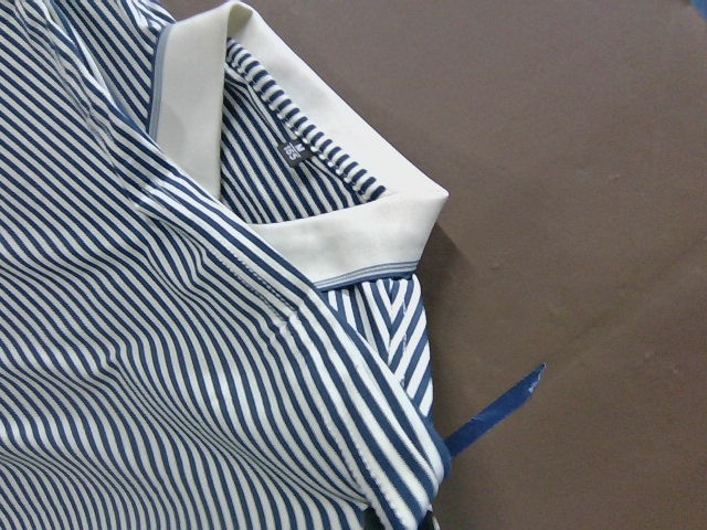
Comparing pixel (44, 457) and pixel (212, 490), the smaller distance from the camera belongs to pixel (212, 490).
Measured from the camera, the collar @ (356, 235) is 242 millimetres away.
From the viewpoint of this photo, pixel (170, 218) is 237 millimetres away.
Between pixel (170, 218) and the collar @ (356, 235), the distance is 87 millimetres.
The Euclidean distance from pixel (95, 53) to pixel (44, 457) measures 222 millimetres.
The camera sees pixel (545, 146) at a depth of 266 millimetres.
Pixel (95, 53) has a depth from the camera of 280 millimetres.
